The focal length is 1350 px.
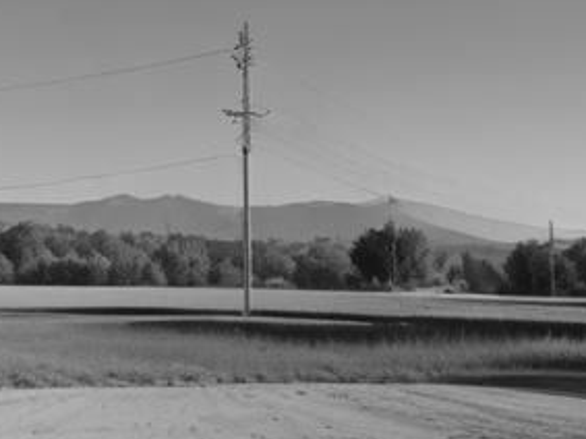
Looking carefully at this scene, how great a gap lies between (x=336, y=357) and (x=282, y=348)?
2.95 metres

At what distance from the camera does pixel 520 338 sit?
1688 inches

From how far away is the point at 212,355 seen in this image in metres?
31.6

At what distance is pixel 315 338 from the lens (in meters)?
41.6

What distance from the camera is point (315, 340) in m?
40.5

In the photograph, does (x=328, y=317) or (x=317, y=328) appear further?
(x=328, y=317)

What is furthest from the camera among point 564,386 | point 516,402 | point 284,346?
point 284,346

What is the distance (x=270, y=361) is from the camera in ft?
99.7

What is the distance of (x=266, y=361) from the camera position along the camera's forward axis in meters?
30.3

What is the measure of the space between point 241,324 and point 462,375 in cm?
2320

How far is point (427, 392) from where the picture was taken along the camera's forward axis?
2227 centimetres

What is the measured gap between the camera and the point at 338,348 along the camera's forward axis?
36291 millimetres

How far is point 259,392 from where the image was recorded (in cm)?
2213

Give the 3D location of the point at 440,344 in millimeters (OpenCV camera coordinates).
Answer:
(3884, 3384, 37461)

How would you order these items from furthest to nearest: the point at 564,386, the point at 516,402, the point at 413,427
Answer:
the point at 564,386
the point at 516,402
the point at 413,427

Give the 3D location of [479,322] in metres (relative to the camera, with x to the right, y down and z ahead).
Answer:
(7.39, 4.15, 56.37)

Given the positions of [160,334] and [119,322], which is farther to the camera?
[119,322]

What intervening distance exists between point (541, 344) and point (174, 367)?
46.4 ft

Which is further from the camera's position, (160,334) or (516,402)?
(160,334)

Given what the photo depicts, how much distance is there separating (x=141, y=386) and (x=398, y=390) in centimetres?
461

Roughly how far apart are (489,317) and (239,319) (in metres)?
13.5

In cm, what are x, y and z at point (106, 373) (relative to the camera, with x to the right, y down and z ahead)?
(-360, 299, 2597)

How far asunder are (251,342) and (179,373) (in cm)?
1070
